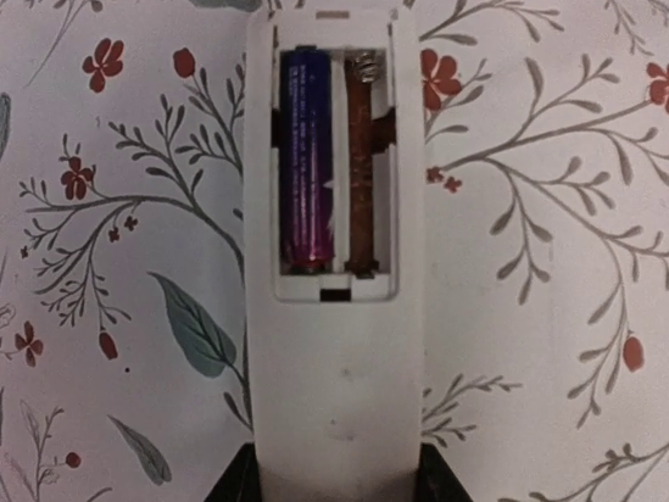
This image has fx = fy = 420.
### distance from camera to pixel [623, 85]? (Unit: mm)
89 millimeters.

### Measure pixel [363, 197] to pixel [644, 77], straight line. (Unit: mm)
91 millimeters.

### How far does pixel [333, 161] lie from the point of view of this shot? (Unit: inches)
3.2 inches.

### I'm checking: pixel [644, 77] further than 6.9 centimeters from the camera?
Yep.

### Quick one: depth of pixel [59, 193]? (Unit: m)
0.107 meters.

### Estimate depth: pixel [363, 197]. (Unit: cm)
8.3 centimeters.

